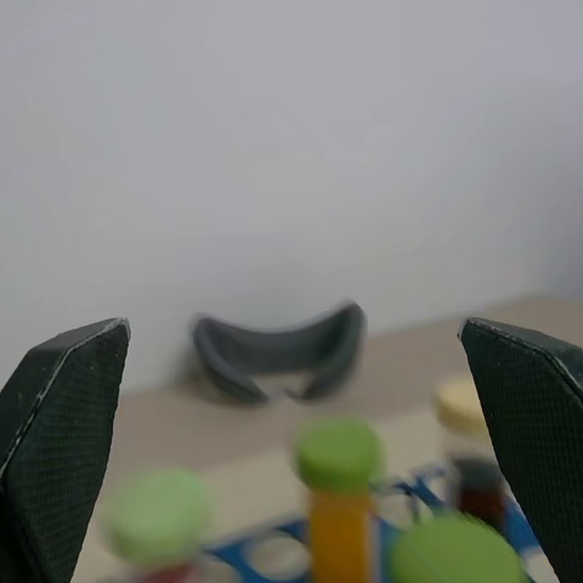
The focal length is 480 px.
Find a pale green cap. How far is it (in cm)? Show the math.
Pixel: (158, 516)
Edges: (105, 518), (209, 518)
Size in pixels = 209 - 105 = 104 px
True size ≈ 3.6 cm
Depth = focal length · true size / size in pixels = 480 · 3.6 / 104 = 16.6 cm
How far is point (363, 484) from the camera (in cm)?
17.7
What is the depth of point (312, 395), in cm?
47.7
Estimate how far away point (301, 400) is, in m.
0.469
